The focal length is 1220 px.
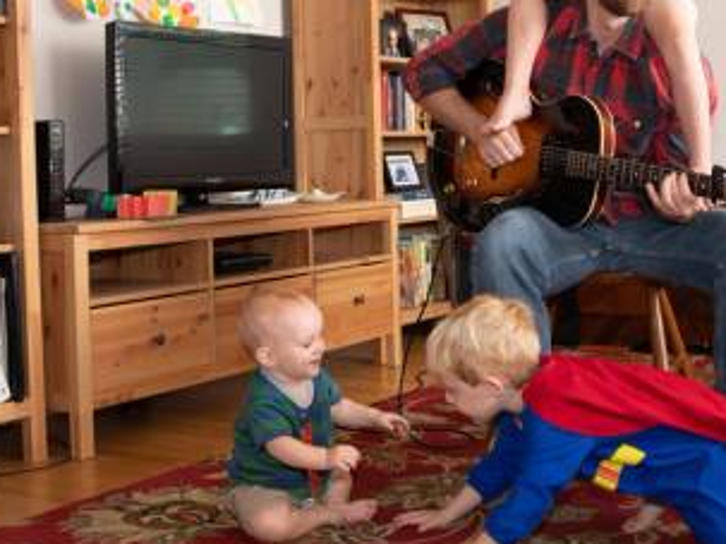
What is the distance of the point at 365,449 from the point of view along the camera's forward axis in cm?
291

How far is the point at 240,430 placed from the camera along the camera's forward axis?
223 centimetres

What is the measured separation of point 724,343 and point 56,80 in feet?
7.11

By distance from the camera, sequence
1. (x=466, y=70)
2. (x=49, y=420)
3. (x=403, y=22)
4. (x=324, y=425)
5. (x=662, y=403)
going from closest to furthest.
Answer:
(x=662, y=403) < (x=324, y=425) < (x=466, y=70) < (x=49, y=420) < (x=403, y=22)

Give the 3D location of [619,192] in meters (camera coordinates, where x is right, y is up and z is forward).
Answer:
(0.52, 0.16, 2.44)

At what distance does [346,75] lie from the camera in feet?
14.1

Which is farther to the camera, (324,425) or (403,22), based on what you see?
(403,22)

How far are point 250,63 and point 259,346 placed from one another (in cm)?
181

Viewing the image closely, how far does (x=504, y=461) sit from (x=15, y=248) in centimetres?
145

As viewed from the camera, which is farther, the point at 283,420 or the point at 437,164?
the point at 437,164

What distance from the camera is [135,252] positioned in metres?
3.56

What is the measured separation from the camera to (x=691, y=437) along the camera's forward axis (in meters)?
1.91

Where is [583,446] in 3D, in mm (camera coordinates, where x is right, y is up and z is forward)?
(340, -269, 1875)

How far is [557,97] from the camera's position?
101 inches

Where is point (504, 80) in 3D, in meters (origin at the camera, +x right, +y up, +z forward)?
(0.31, 0.42, 2.62)

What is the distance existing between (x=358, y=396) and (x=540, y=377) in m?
1.65

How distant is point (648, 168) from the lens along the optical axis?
7.68 ft

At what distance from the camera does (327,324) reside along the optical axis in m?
3.72

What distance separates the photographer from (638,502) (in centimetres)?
234

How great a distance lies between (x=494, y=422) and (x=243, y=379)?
1644 mm

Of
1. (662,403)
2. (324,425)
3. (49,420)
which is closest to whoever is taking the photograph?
(662,403)

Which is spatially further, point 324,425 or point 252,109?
point 252,109

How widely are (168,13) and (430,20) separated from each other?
50.9 inches
